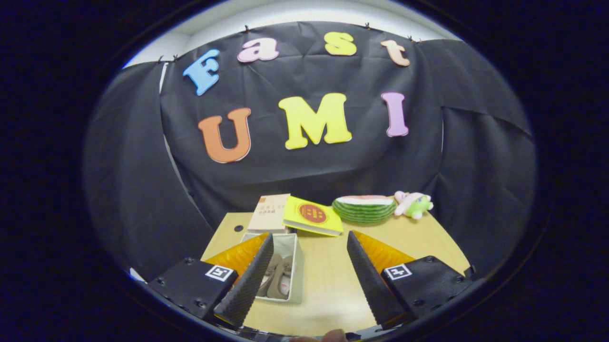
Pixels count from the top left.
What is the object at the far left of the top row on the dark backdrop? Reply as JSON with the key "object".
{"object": "blue letter F"}
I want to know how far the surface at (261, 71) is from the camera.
61.4 centimeters
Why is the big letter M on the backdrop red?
The letter M isn't red; it is yellow.
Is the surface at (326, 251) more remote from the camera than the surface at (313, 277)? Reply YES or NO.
YES
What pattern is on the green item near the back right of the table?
Light and dark green stripes
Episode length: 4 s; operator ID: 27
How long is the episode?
The episode is 4 s long.
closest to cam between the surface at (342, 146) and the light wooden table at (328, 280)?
The light wooden table at (328, 280)
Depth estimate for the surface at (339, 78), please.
65.5 centimeters
